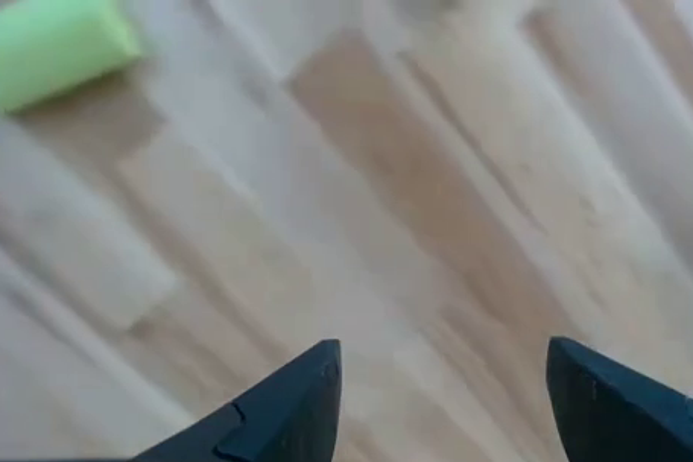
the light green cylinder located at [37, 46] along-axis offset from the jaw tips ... 8.9 centimetres
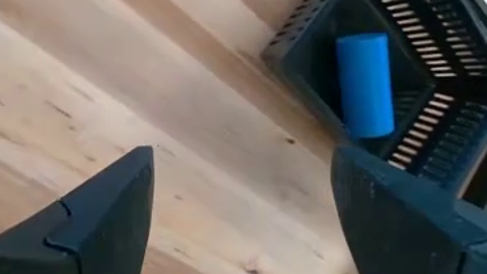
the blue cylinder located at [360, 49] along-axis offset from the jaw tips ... 15.8 centimetres
